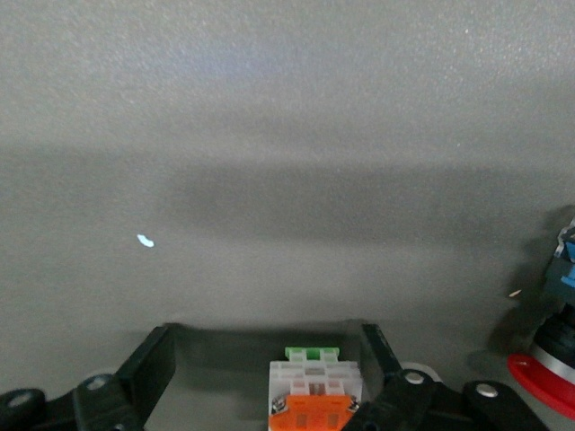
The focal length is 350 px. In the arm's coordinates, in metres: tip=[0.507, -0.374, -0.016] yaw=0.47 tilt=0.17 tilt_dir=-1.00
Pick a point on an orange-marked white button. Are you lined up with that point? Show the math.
Orange-marked white button: at (312, 406)
Where the gripper would land: (268, 350)
Error right in the picture ≈ 0.018 m
Error up in the picture ≈ 0.001 m
Picture right, in the arm's axes = (cos(yaw), sin(yaw)) = (cos(0.47), sin(0.47)) = (0.892, 0.453)
Picture up, in the arm's axes = (-sin(yaw), cos(yaw)) = (-0.453, 0.892)
Move = error right * picture right + error up * picture up = 0.018 * (0.892, 0.453) + 0.001 * (-0.453, 0.892) = (0.016, 0.009) m
Goal = tip + move = (0.507, -0.374) + (0.016, 0.009) = (0.523, -0.365) m
Distance to move = sqrt(0.016^2 + 0.009^2) = 0.018 m
Lined up (within 0.02 m)? 0.018 < 0.02, so yes
